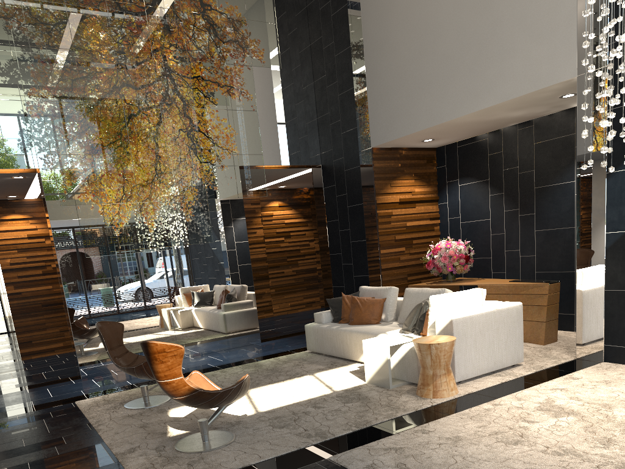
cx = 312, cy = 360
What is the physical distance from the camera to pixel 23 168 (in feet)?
21.9

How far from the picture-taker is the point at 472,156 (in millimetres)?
7837

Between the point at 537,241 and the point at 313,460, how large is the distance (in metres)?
5.21

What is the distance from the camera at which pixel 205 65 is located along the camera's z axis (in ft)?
22.3

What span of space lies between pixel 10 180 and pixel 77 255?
154 centimetres

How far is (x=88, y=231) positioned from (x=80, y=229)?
11 centimetres

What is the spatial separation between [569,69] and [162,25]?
4.72m

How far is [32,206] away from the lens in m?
9.30

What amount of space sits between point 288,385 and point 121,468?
2.25 metres

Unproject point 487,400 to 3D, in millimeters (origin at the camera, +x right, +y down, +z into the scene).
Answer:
(1532, 348, 4594)

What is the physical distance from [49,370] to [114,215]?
3.15m

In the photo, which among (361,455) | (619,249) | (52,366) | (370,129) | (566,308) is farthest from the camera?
(52,366)

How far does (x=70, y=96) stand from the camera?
604cm

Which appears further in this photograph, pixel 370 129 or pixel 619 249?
pixel 370 129

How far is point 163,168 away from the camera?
6.69 meters

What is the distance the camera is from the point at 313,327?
7.21m

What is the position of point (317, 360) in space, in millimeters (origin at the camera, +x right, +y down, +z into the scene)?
(68, -5, 6891)

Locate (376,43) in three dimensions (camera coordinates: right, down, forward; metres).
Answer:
(0.88, -4.38, 7.27)

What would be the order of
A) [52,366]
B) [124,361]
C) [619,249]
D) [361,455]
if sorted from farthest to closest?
1. [52,366]
2. [124,361]
3. [619,249]
4. [361,455]

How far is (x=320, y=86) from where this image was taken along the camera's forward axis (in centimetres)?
853

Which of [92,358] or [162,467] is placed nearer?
[162,467]

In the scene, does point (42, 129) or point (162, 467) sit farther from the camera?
point (42, 129)

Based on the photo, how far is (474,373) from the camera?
17.1 ft
